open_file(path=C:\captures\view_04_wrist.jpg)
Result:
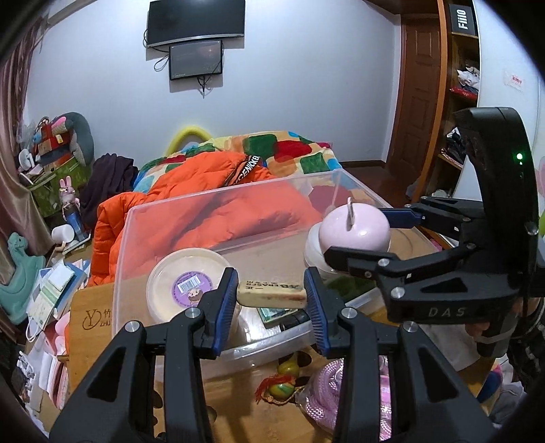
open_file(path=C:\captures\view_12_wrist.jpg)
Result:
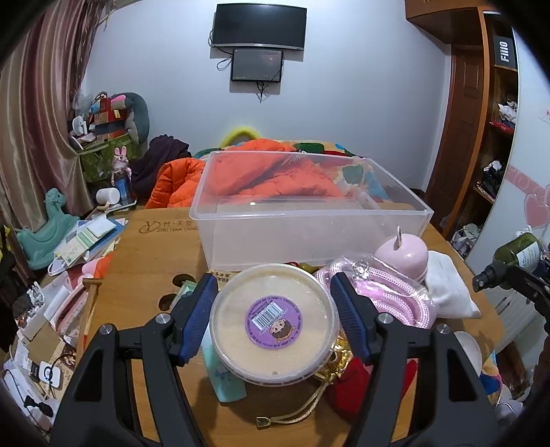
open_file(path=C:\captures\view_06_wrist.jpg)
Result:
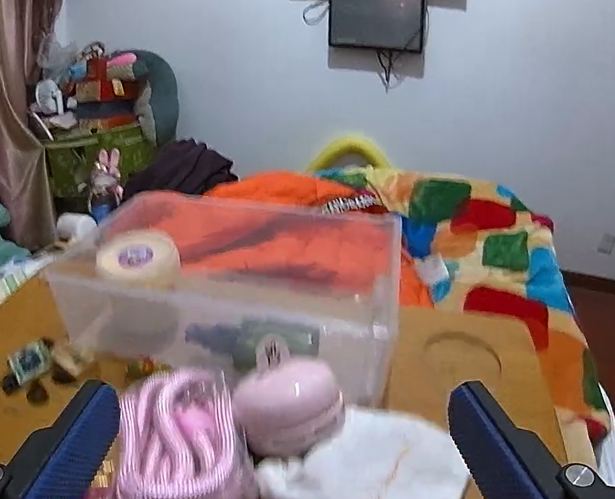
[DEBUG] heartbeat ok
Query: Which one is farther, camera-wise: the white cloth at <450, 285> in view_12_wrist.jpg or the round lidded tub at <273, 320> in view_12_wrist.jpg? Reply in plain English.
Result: Of the white cloth at <450, 285> in view_12_wrist.jpg and the round lidded tub at <273, 320> in view_12_wrist.jpg, the one farther from the camera is the white cloth.
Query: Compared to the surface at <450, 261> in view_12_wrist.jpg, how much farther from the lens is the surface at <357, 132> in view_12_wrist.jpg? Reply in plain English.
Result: The surface at <357, 132> in view_12_wrist.jpg sits deeper in the scene than the surface at <450, 261> in view_12_wrist.jpg, by 156 centimetres.
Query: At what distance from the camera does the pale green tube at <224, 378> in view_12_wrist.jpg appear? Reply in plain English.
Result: The pale green tube at <224, 378> in view_12_wrist.jpg appears at a camera distance of 11 centimetres.
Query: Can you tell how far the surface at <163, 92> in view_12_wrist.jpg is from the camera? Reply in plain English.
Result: Seen from the camera, the surface at <163, 92> in view_12_wrist.jpg lies at a depth of 135 centimetres.
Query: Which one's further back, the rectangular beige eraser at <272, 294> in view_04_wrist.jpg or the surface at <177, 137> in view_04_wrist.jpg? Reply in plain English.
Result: As for the rectangular beige eraser at <272, 294> in view_04_wrist.jpg and the surface at <177, 137> in view_04_wrist.jpg, the farther away is the surface at <177, 137> in view_04_wrist.jpg.
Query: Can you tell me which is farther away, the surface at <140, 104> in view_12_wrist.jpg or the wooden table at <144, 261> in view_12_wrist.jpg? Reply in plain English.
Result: Of the surface at <140, 104> in view_12_wrist.jpg and the wooden table at <144, 261> in view_12_wrist.jpg, the one farther from the camera is the surface at <140, 104> in view_12_wrist.jpg.
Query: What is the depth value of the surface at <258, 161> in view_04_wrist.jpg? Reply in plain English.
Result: From the lens, the surface at <258, 161> in view_04_wrist.jpg is about 44 centimetres away.
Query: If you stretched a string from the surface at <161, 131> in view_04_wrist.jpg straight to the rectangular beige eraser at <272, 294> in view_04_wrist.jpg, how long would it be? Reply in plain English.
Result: The estimated distance from the rectangular beige eraser at <272, 294> in view_04_wrist.jpg to the surface at <161, 131> in view_04_wrist.jpg is 172 centimetres.
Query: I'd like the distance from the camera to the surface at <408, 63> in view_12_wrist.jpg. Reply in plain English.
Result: The surface at <408, 63> in view_12_wrist.jpg is at a depth of 133 centimetres.
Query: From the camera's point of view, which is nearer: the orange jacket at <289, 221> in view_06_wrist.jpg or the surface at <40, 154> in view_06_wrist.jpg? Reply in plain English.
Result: Of the orange jacket at <289, 221> in view_06_wrist.jpg and the surface at <40, 154> in view_06_wrist.jpg, the camera is closer to the orange jacket at <289, 221> in view_06_wrist.jpg.
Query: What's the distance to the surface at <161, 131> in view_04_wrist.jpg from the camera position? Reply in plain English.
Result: Seen from the camera, the surface at <161, 131> in view_04_wrist.jpg lies at a depth of 138 centimetres.
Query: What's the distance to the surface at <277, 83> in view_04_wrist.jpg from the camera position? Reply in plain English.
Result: In camera coordinates, the surface at <277, 83> in view_04_wrist.jpg has a depth of 147 centimetres.
